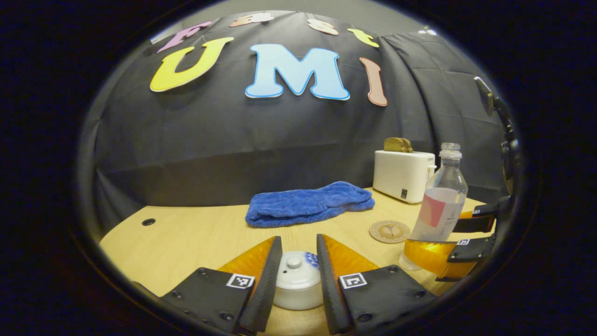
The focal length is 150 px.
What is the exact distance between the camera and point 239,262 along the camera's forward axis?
0.09m

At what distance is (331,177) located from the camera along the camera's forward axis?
53.6cm

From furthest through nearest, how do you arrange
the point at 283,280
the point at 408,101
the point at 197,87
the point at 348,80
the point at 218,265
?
the point at 408,101 → the point at 348,80 → the point at 197,87 → the point at 218,265 → the point at 283,280

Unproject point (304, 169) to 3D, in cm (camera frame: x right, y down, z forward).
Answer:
(2.0, -1.5, 50.1)

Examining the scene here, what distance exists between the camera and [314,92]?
17.90 inches

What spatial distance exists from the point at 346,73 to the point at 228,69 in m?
0.47

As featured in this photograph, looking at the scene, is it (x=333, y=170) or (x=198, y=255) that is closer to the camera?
(x=198, y=255)

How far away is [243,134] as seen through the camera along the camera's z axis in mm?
425

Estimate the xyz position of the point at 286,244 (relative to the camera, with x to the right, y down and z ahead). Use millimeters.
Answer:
(-23, 155, 256)

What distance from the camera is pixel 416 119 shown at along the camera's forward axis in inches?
23.48

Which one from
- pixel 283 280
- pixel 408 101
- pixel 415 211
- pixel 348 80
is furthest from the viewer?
pixel 408 101

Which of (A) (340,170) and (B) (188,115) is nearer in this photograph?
(B) (188,115)

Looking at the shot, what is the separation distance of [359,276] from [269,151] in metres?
0.44

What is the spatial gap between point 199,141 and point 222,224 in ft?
0.97

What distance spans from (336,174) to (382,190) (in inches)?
7.48

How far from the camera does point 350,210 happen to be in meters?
0.38

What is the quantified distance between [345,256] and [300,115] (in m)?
0.47

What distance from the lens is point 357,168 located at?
0.56 m

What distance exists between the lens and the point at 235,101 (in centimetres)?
39.7

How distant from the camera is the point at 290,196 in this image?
1.460 feet

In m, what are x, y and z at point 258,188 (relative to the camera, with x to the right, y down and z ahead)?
(-0.132, 0.056, 0.472)

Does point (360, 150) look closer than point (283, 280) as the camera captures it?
No

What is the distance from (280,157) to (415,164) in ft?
1.36
